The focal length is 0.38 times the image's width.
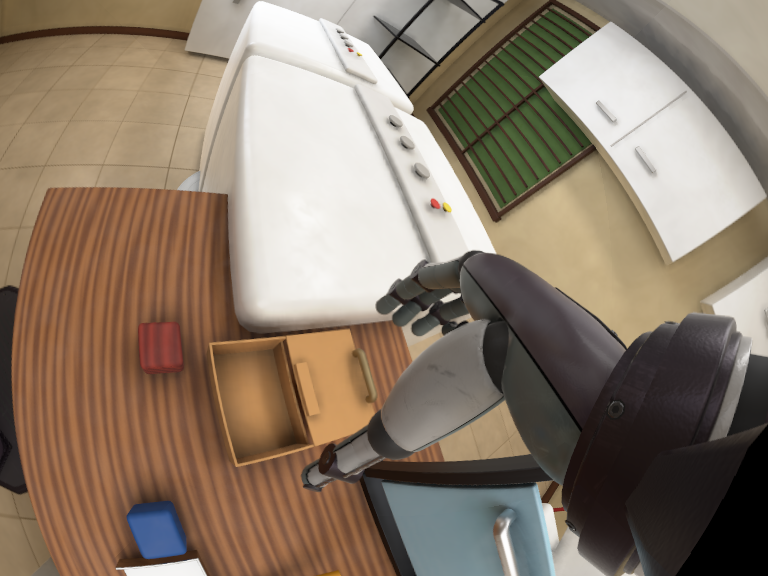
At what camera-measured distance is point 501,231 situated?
8.177 ft

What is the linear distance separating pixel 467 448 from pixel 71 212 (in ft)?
6.201

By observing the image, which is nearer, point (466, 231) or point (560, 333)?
point (560, 333)

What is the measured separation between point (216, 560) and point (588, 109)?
2574 millimetres

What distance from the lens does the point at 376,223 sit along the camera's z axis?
1.569 ft

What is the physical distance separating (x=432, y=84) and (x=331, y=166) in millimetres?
3507

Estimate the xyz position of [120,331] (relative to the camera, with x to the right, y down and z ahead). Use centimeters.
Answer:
(-30.2, 5.0, 23.4)

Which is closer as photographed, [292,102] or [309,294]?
[309,294]

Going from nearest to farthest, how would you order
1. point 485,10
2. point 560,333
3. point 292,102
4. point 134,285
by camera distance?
point 560,333 → point 134,285 → point 292,102 → point 485,10

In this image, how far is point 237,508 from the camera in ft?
0.753

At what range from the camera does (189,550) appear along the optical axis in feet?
0.552

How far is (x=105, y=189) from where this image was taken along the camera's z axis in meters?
0.266

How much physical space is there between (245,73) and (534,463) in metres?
0.809

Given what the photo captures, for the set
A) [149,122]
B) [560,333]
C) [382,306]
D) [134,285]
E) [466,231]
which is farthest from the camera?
[149,122]

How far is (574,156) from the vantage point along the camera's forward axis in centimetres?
189.2

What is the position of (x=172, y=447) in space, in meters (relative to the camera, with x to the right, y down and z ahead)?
(-0.228, 0.172, 0.221)

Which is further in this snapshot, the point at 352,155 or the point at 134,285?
the point at 352,155

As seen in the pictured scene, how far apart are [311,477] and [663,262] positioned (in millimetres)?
2449

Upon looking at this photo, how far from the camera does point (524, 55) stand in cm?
203.9

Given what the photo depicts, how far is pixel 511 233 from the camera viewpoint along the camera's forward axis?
7.926 feet

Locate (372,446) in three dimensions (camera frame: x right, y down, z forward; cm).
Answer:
(-0.4, 6.1, 10.0)

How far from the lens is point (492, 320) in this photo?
0.090 m

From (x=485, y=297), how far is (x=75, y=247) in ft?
1.476
